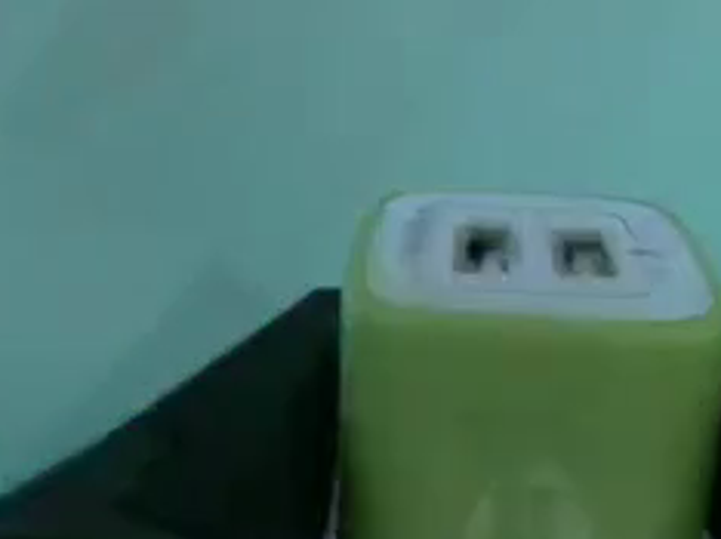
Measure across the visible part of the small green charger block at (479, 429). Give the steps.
Physical size ≈ 3.1 cm
Endpoints: (344, 428), (717, 433)
Apparent size = √((717 - 344)² + (433 - 428)²) = 373 px
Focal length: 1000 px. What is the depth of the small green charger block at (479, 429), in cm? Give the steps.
Depth = focal length × physical size / apparent size = 1000 × 3.1 / 373 = 8.3 cm
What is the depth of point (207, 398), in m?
0.08
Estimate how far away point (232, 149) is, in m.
0.15
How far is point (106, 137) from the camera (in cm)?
14.7
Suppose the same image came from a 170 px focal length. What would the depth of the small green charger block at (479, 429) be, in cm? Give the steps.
Depth = focal length × physical size / apparent size = 170 × 3.1 / 373 = 1.4 cm
